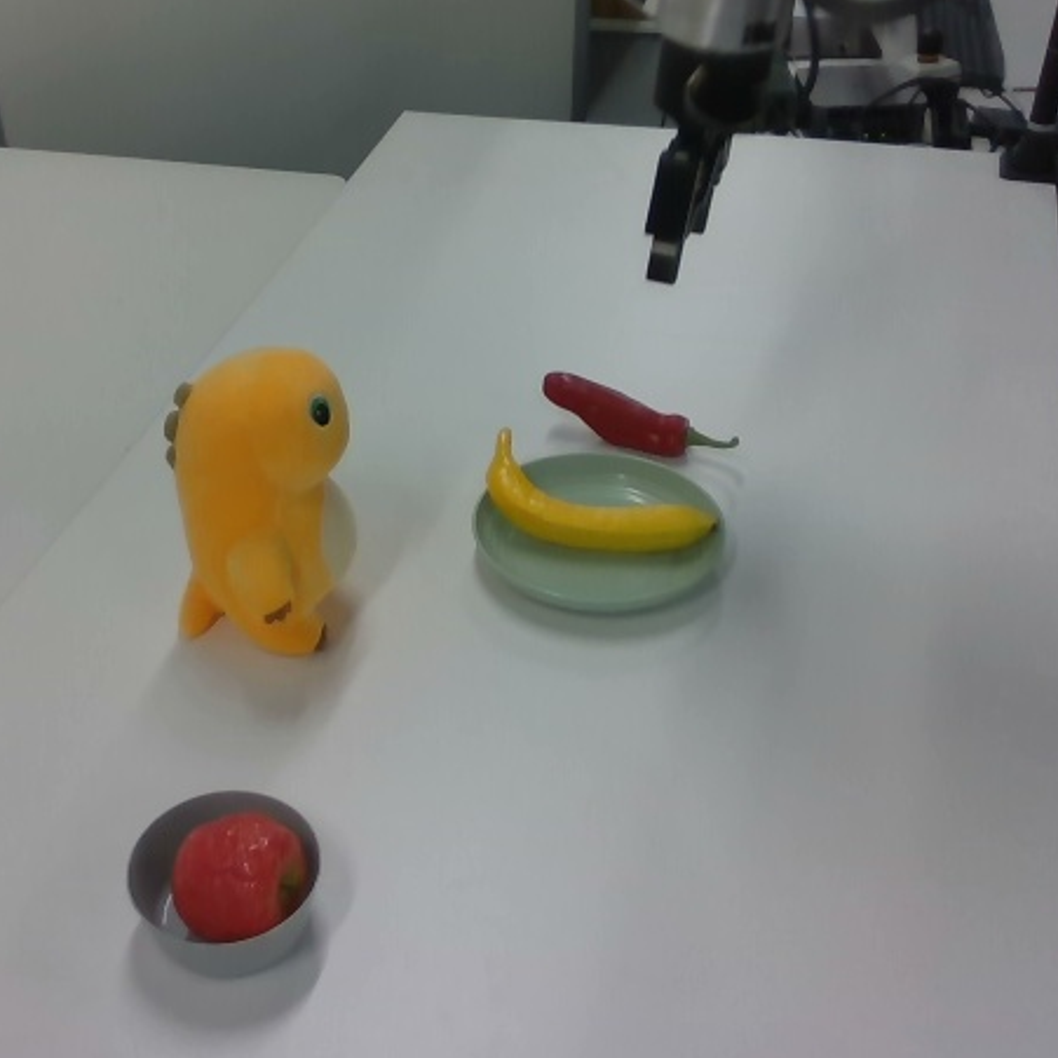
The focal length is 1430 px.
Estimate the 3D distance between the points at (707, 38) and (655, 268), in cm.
16.4
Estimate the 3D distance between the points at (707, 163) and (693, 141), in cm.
2.7
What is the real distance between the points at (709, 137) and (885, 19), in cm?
17.4
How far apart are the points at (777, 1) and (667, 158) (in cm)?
11.8
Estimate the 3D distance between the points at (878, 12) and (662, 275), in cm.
25.0
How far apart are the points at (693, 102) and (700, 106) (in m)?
0.006
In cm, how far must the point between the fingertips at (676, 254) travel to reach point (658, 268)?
5.7
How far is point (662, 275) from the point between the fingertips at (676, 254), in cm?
5.8
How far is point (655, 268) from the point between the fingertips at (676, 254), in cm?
5.9
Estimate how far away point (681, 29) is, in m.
0.946
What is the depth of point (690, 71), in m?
0.962
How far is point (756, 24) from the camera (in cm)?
93.0
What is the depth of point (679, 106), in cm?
97.9
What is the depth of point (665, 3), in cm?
95.4
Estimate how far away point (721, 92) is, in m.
0.963
